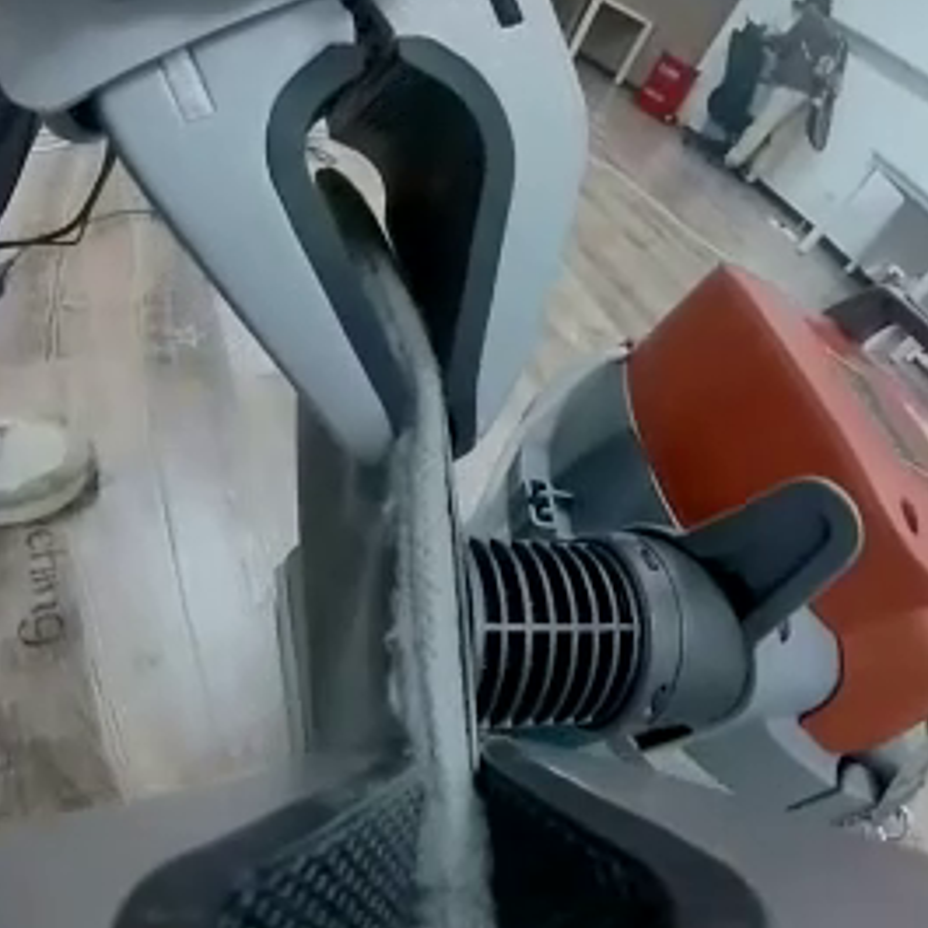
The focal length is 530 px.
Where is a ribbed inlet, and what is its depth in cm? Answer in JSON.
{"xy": [555, 607], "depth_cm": 12.2}
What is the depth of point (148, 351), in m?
0.587
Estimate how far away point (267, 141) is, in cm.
8.7
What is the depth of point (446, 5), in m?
0.087
